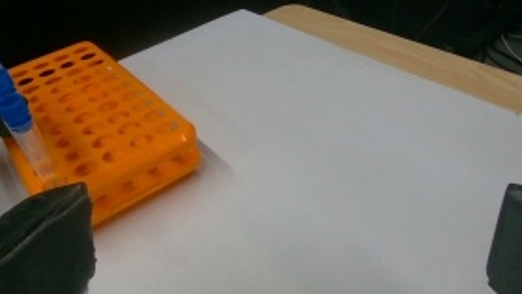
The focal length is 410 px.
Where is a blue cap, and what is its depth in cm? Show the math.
Position in the image: (10, 105)
Opposite edges: (3, 95), (28, 128)
Span in the image = √((28 - 3)² + (128 - 95)²) = 41 px
True span ≈ 2.4 cm
Distance = focal length × true span / span in the image = 410 × 2.4 / 41 = 24.0 cm
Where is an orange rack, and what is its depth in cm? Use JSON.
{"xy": [118, 137], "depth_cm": 31.2}
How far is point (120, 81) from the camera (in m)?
0.38
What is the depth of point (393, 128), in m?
0.36
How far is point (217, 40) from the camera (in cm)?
53.6
